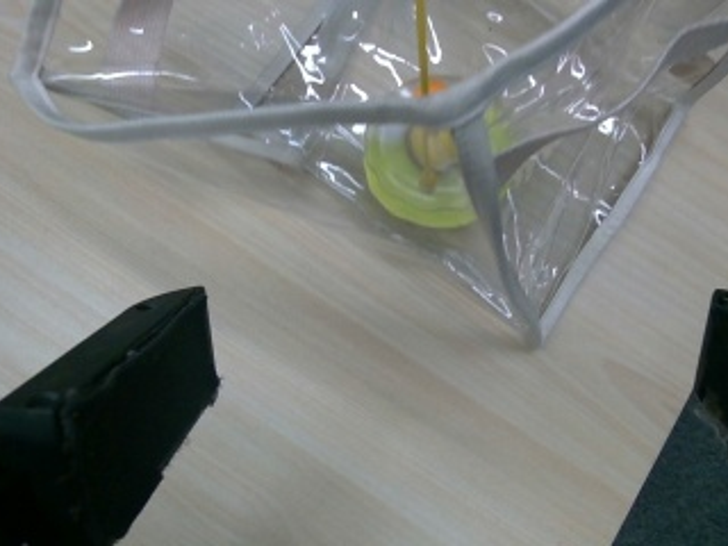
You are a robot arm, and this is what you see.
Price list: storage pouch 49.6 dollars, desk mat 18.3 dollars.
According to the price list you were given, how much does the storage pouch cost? 49.6 dollars
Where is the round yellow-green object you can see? It is inside the clear plastic bag, which is on the wooden surface.
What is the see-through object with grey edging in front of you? It looks like a clear plastic bag with grey trim.
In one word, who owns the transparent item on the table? Unknown
Estimate depth: the disc located at (428, 180). The distance between the lens and the disc located at (428, 180) is 29.8 centimeters.
